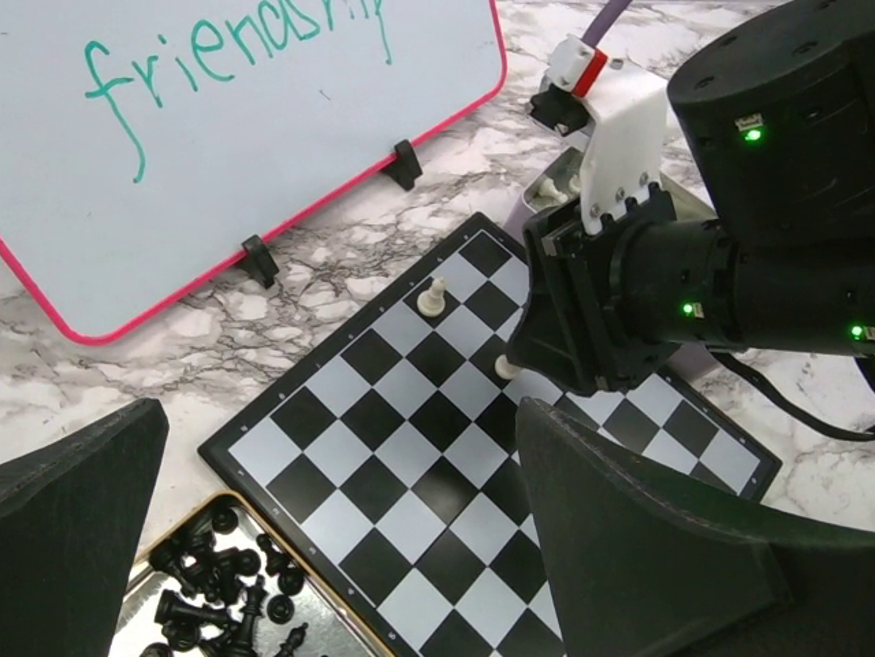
- What distance along the pointing axis separates the jaws from the cream-white pawn @ 432,301? No need to be exact.
- 206 mm.
- How far should I advance the hand so its fingertips are level with the board @ 134,130? No need to be exact.
- 244 mm.
- Is the tool tip left of the cream-white pawn @ 432,301?
- Yes.
- State whether the board @ 134,130 appears left or right of the gripper.
- Left.
